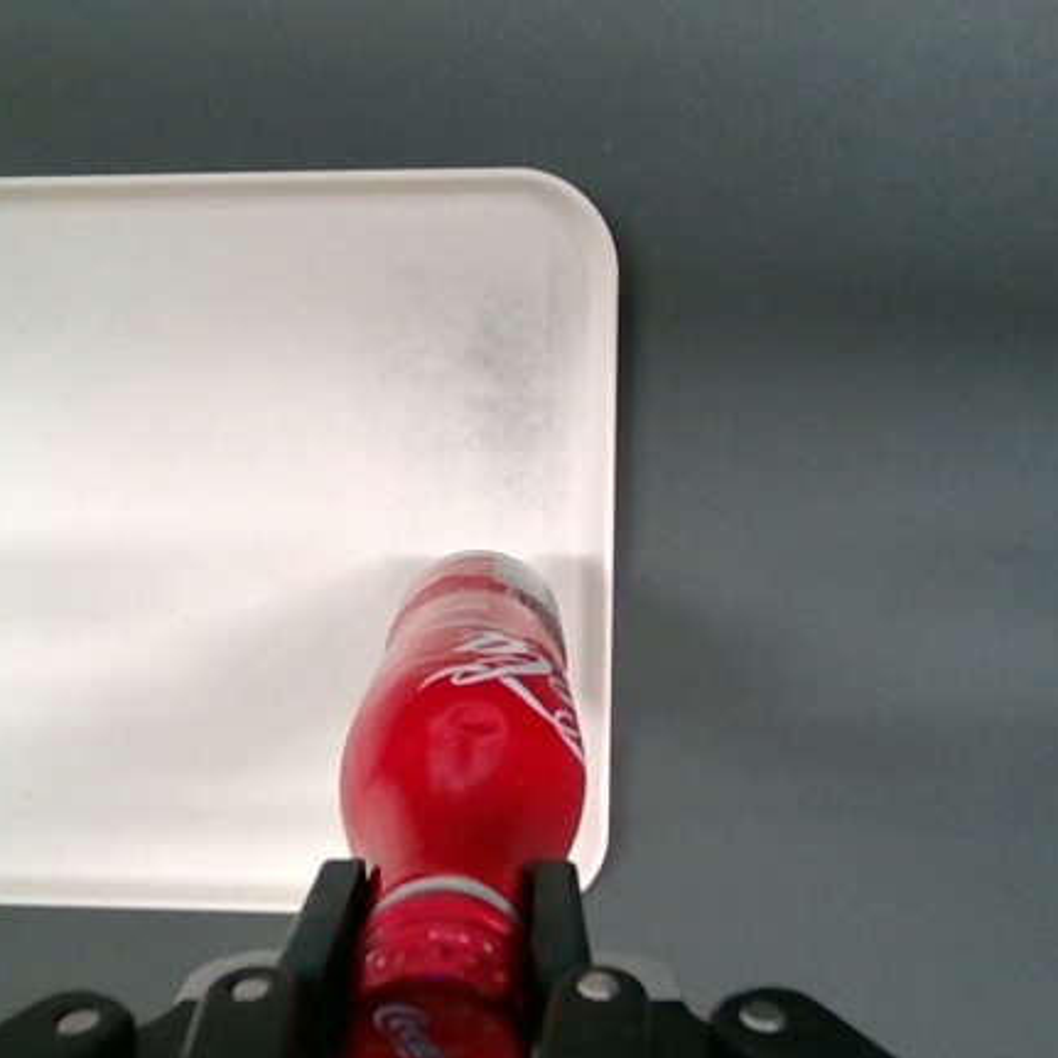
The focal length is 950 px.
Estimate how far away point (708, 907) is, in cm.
36.4
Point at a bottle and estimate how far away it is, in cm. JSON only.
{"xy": [465, 762], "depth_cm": 17.0}
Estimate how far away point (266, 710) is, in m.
0.353
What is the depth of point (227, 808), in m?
0.361
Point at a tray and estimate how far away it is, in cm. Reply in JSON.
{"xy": [82, 467], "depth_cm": 33.9}
